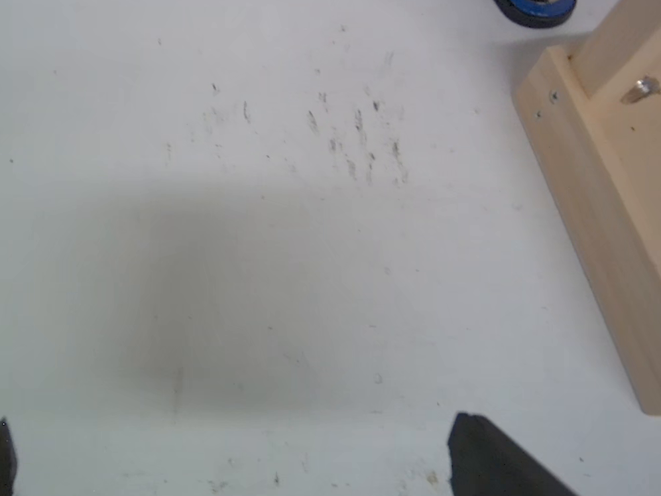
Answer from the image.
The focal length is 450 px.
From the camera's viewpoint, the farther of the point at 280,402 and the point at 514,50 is the point at 514,50.
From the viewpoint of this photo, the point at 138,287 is 20.8 cm away.
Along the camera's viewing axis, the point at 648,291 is 20.3 cm out.
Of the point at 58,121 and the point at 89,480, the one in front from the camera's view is the point at 89,480.
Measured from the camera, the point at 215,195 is 22.7 cm away.
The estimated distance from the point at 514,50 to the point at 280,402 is 22.5 cm.
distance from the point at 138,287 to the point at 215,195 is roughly 5.8 cm
